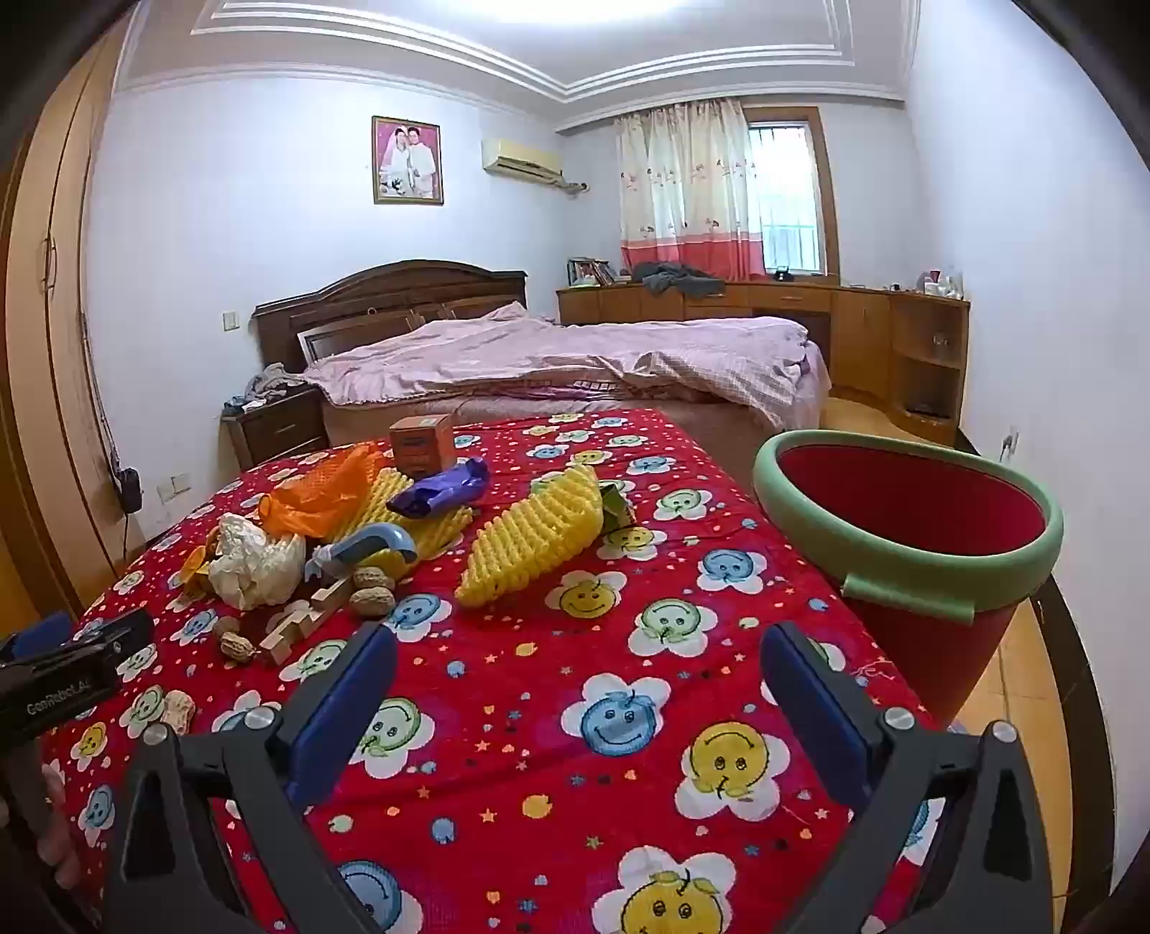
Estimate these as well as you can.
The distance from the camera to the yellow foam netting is 20 cm.
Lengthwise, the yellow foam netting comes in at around 8 cm.
